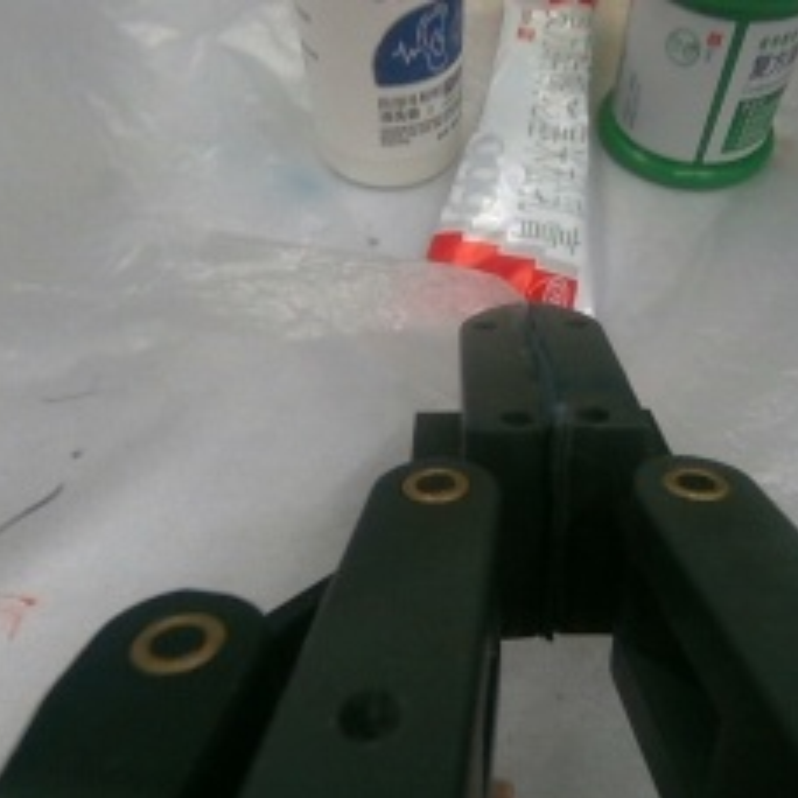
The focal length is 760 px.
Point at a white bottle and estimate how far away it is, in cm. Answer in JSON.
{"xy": [383, 85], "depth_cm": 13.9}
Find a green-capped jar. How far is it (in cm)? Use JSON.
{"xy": [701, 89], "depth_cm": 14.5}
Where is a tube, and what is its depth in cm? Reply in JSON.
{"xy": [523, 148], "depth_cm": 14.9}
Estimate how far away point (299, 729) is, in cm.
4.4
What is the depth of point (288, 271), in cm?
14.4
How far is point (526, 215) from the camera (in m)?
0.142
